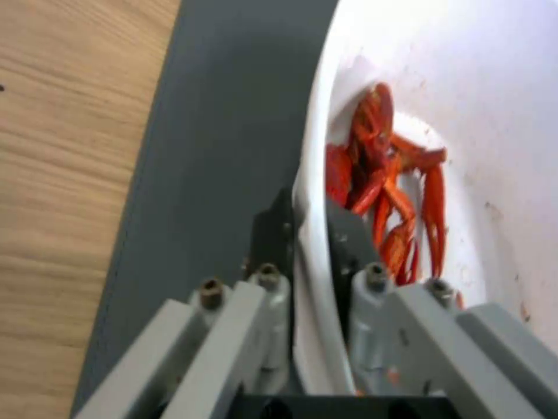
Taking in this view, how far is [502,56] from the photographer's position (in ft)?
0.586

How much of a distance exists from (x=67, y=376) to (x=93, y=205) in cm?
5.8

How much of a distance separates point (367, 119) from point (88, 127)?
15.6 centimetres

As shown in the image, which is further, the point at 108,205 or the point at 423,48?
the point at 423,48

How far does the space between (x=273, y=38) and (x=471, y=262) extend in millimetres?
197

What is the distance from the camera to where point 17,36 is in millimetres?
145

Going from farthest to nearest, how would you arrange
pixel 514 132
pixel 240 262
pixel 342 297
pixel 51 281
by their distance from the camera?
1. pixel 514 132
2. pixel 240 262
3. pixel 51 281
4. pixel 342 297

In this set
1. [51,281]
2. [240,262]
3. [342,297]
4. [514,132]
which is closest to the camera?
[342,297]

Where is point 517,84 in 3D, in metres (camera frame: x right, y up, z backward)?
(0.155, 0.061, -0.183)

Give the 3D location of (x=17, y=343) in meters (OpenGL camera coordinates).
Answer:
(-0.106, -0.041, -0.113)

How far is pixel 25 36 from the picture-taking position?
0.481 feet

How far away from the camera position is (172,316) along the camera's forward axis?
0.256 ft

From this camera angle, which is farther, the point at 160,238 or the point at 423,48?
the point at 423,48

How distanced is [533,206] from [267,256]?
20.5cm

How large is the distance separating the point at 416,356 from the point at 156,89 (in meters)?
0.166

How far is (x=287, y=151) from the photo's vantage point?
19.7 centimetres

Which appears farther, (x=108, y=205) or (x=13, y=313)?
(x=108, y=205)

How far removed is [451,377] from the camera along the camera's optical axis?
0.062m

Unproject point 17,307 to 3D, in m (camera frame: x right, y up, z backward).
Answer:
(-0.108, -0.031, -0.116)

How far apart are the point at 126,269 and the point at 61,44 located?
10.1 cm

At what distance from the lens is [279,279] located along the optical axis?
0.093 metres

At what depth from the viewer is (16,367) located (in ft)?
0.366

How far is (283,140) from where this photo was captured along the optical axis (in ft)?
0.649
